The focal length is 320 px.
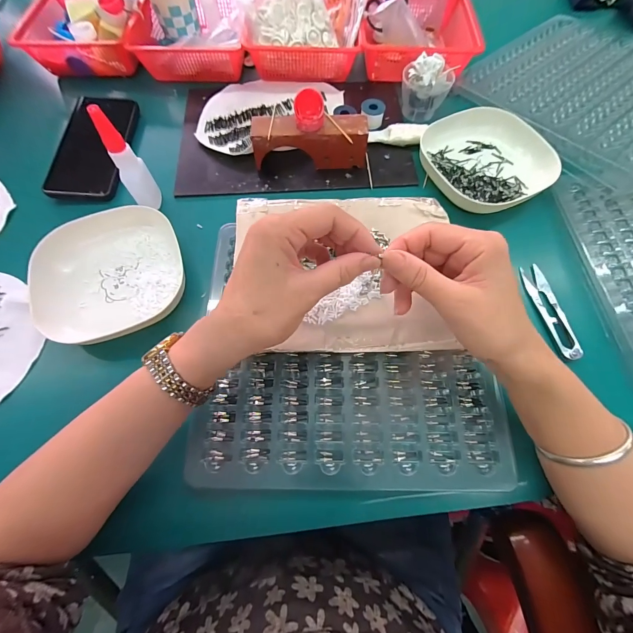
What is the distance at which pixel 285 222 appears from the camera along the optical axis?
0.654 ft

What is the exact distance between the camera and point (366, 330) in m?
0.30

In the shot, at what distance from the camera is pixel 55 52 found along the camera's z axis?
1.397 ft

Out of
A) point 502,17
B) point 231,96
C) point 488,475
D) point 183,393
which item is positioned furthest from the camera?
point 502,17

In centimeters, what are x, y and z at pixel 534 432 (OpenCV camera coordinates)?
(16.9, 8.9, 25.3)

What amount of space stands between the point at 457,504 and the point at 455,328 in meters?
0.15

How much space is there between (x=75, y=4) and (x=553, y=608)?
0.93 metres

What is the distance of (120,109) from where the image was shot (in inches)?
16.02

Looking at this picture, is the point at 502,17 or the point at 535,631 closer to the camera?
the point at 535,631

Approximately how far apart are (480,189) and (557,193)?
0.08 meters

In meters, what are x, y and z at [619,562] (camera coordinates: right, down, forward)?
(0.223, 0.180, 0.243)

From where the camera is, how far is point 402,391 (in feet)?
0.95

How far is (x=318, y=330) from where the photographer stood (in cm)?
29.6

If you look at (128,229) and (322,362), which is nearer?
(322,362)

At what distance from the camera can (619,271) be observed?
1.112ft

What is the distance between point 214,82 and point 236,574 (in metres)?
0.63

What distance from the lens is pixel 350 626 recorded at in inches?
11.35

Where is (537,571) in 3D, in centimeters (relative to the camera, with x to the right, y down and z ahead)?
(19.9, 23.0, 29.7)

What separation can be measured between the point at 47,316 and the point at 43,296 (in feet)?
0.07

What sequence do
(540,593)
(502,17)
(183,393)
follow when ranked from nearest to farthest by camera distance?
(183,393), (540,593), (502,17)

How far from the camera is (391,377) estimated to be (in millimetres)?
297

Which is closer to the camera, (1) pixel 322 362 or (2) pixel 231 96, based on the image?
(1) pixel 322 362

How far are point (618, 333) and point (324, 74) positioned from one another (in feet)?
1.56
